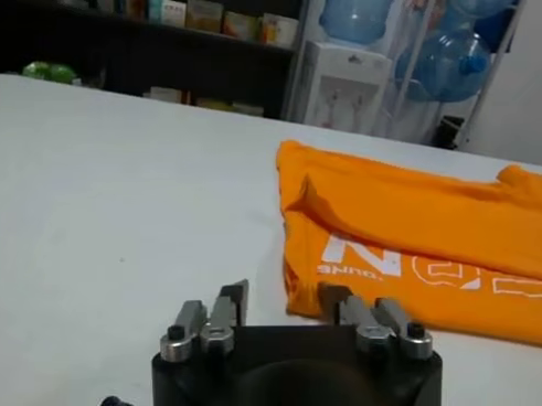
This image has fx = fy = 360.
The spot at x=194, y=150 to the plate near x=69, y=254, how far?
I can't spot any plate.
